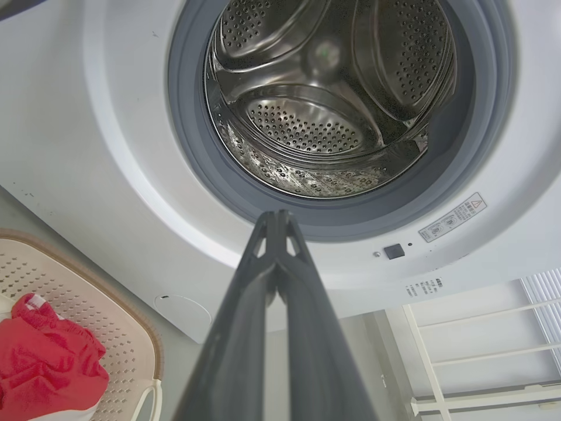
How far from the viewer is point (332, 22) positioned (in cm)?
55.9

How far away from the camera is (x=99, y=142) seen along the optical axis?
0.340 m

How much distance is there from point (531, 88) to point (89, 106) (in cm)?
44.4

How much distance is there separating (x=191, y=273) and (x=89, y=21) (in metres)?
0.347

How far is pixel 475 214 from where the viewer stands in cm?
34.0

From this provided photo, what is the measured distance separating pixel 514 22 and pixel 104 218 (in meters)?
0.518

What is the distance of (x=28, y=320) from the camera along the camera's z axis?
0.348 meters

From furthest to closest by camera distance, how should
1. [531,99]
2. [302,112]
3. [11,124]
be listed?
1. [302,112]
2. [11,124]
3. [531,99]

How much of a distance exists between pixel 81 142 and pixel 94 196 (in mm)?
82

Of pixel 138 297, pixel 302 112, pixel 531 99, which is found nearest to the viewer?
pixel 531 99

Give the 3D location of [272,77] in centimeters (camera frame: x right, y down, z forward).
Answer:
(-2.0, -30.2, 64.7)

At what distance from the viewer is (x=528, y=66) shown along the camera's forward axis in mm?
241

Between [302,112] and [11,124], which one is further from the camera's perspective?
[302,112]

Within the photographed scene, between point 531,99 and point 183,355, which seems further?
point 183,355

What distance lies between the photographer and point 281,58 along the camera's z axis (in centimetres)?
61.8

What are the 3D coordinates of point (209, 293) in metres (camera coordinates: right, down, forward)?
(-0.119, 0.139, 0.488)

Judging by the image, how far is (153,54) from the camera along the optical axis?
289mm

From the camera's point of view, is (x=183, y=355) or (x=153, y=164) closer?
(x=153, y=164)

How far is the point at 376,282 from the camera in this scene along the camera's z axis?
1.357 ft

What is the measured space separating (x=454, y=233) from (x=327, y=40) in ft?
1.495

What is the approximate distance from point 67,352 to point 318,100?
25.07 inches

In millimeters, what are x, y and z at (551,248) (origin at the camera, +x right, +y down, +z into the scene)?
(320, 45, 330)

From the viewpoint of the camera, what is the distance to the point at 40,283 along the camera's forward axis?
0.372m
